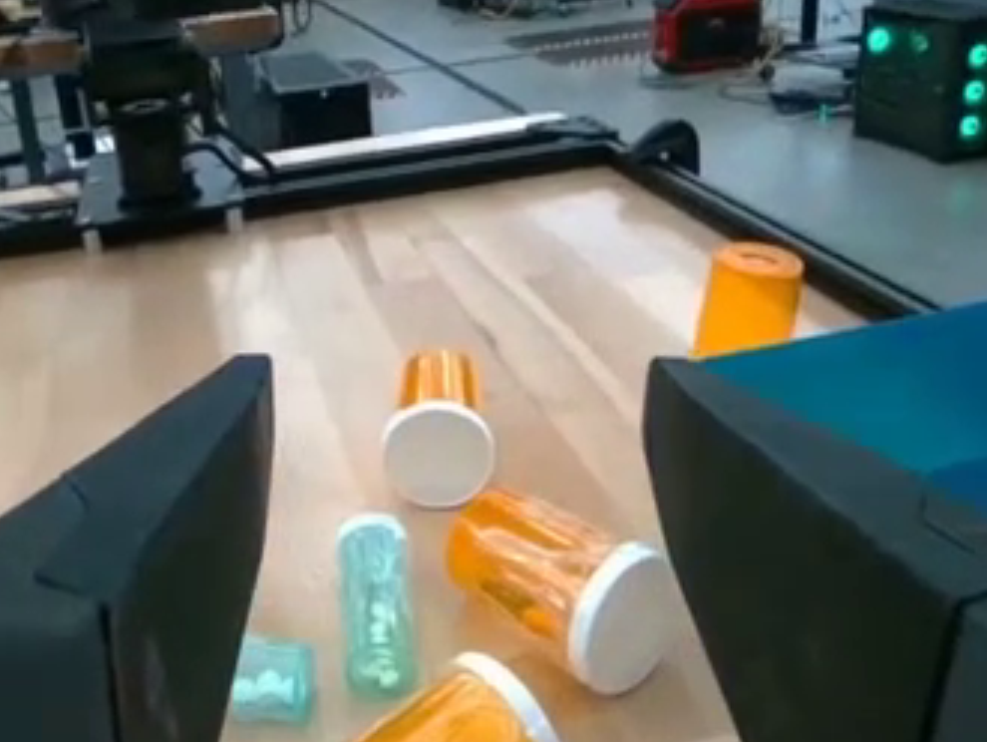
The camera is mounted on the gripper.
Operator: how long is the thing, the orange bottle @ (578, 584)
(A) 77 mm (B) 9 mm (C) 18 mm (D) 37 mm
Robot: A
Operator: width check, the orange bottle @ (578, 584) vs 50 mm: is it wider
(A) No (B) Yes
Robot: A
